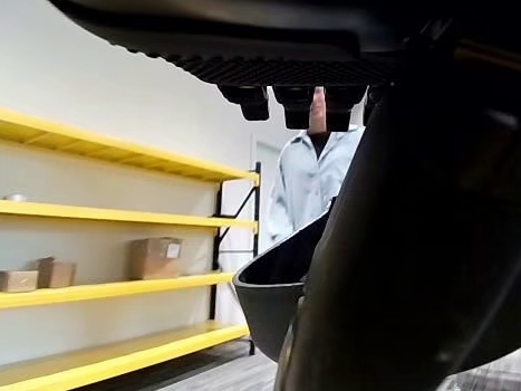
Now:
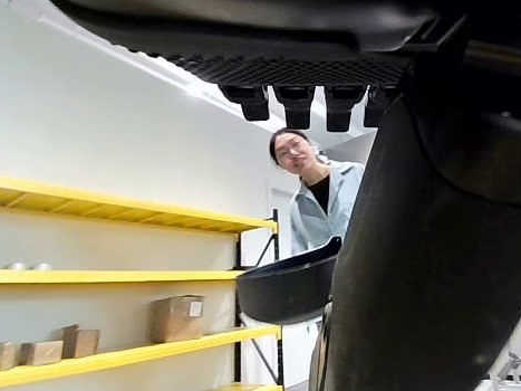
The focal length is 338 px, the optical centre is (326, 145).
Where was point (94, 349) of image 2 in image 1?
[70, 281]
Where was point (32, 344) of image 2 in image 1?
[7, 272]
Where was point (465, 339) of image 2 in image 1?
moved
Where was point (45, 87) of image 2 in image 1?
[19, 12]
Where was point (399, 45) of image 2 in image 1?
on the gripper
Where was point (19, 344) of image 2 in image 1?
out of view
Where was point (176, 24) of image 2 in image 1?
on the gripper
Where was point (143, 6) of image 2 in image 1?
on the gripper
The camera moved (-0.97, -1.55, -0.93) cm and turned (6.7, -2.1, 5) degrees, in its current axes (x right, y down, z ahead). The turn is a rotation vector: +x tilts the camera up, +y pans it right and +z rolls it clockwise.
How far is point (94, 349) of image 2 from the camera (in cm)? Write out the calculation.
Same point in image 1: (70, 281)
Lens distortion: small
Without the rotation = (70, 281) rotated by (-6.7, 2.1, -5) degrees = (89, 348)
Disparity in x = 89 − 94 = -5 px, too small to triangulate
Depth ≈ 135.5 cm
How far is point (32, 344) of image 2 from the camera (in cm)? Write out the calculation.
Same point in image 1: (7, 272)
Lens distortion: small
Without the rotation = (7, 272) rotated by (-6.7, 2.1, -5) degrees = (27, 342)
Disparity in x = 27 − 32 = -5 px, too small to triangulate
Depth ≈ 120.8 cm
